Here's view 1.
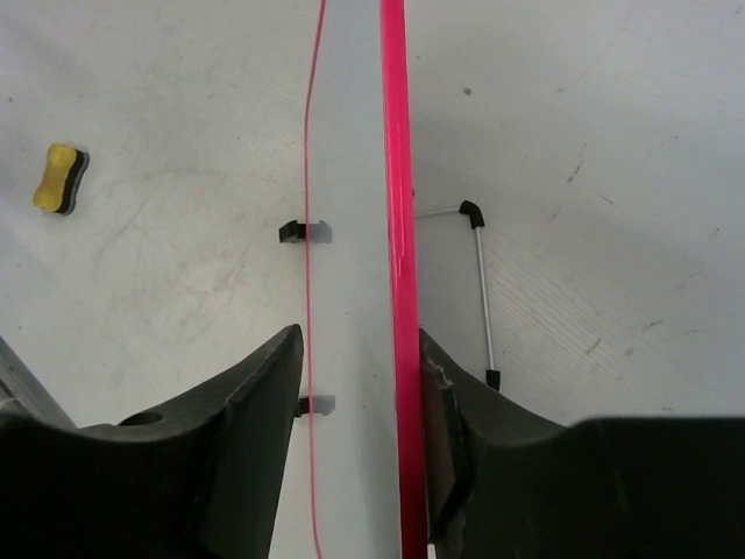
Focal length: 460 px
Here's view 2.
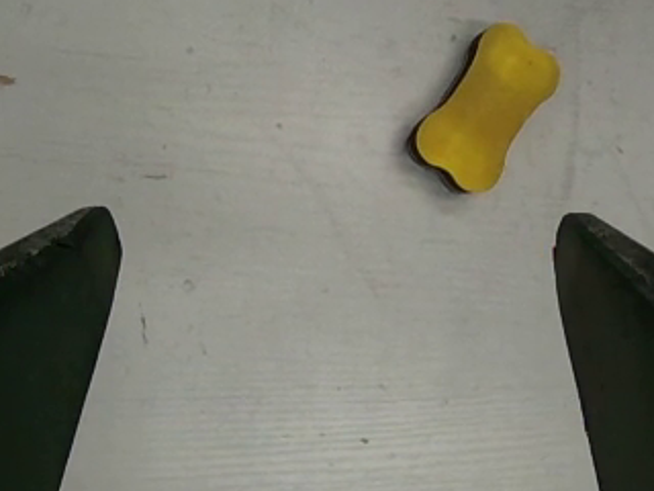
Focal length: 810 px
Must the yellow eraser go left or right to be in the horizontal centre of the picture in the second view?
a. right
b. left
b.
